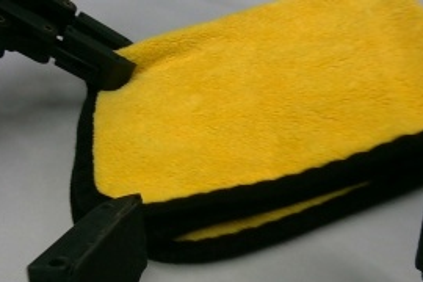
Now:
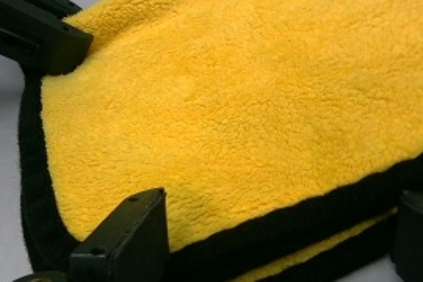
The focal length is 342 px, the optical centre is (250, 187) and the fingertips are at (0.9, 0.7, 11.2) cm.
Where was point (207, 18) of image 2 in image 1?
[220, 54]
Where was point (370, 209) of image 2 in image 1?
[302, 193]
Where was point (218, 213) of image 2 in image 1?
[198, 183]
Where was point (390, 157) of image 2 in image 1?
[327, 158]
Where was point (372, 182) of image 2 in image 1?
[310, 174]
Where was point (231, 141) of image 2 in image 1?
[217, 141]
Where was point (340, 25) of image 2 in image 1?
[313, 65]
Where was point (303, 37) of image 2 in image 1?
[285, 72]
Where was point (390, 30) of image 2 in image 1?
[350, 71]
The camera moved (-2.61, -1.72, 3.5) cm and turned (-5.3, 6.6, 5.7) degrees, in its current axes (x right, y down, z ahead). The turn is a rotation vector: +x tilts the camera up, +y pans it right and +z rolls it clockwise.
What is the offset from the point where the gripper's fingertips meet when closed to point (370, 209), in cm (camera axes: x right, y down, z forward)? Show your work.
Same point in image 1: (302, 193)
Lens distortion: small
Without the rotation = (302, 193) rotated by (5.3, -6.6, -5.7) degrees = (261, 158)
Shift in x = 261 − 370 = -109 px
Pixels from centre = 261 − 250 = 11 px
Depth = (focal length × move right − pixels from centre × move ahead) ÷ shift = (342 × (-2.61) − 11 × 3.5) ÷ (-109) = (-892.62 − 38.5) ÷ (-109) = -931.12 ÷ (-109) = 8.5 cm
Right of the camera = (x − centre x) × depth ÷ focal length = (370 − 250) × 8.5 ÷ 342 = 3.0 cm
Down from the camera = (y − centre y) × depth ÷ focal length = (209 − 187) × 8.5 ÷ 342 = 0.5 cm
From the fingertips = (right, down, depth) − fingertips = (3.0, 0.5, 8.5) − (0.9, 0.7, 11.2) = (2.1, -0.2, -2.7) cm
If I closed now, would that point be between the fingertips? maybe
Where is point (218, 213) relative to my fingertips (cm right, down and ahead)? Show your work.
Same point in image 1: (198, 183)
Lens distortion: small
Without the rotation = (198, 183) rotated by (5.3, -6.6, -5.7) degrees = (155, 158)
Shift in x = 155 − 218 = -63 px
Pixels from centre = 155 − 250 = -95 px
Depth = (focal length × move right − pixels from centre × move ahead) ÷ shift = (342 × (-2.61) − (-95) × 3.5) ÷ (-63) = (-892.62 − (-332.5)) ÷ (-63) = -560.12 ÷ (-63) = 8.9 cm
Right of the camera = (x − centre x) × depth ÷ focal length = (218 − 250) × 8.9 ÷ 342 = -0.8 cm
Down from the camera = (y − centre y) × depth ÷ focal length = (213 − 187) × 8.9 ÷ 342 = 0.7 cm
From the fingertips = (right, down, depth) − fingertips = (-0.8, 0.7, 8.9) − (0.9, 0.7, 11.2) = (-1.7, 0.0, -2.3) cm
If I closed now, would that point be between the fingertips? yes
